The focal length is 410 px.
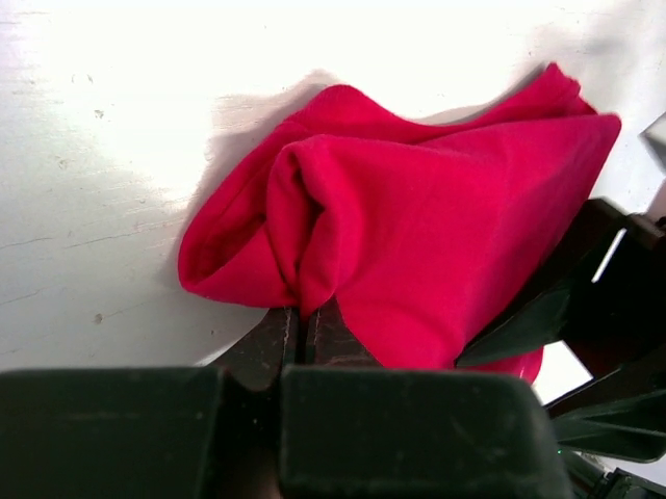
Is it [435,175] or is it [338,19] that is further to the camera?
[435,175]

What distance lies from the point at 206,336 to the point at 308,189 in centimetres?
6.1

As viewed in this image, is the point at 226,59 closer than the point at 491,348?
Yes

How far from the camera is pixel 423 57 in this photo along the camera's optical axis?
0.482 ft

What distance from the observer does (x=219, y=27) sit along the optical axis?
101 millimetres

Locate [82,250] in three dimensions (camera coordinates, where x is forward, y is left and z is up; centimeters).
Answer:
(10.1, 6.0, 0.1)

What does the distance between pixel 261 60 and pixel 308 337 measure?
7.5cm

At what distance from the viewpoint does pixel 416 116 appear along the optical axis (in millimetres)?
156

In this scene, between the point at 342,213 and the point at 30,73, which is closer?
the point at 30,73

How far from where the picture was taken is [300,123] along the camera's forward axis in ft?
0.398

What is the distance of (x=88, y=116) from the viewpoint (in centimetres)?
9.1

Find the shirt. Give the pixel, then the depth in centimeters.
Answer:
(437, 229), 15.8 centimeters

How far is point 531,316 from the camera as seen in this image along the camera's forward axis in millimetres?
234

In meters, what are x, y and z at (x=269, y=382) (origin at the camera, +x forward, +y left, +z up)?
(0.070, 0.010, -0.022)

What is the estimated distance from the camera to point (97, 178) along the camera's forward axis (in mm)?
97

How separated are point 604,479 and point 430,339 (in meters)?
0.495

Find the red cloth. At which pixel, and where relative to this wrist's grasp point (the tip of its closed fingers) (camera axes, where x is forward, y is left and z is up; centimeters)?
[304, 312], offset (-3.2, 0.1, 0.0)

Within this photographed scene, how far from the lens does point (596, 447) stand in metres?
0.212

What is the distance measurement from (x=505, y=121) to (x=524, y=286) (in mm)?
98
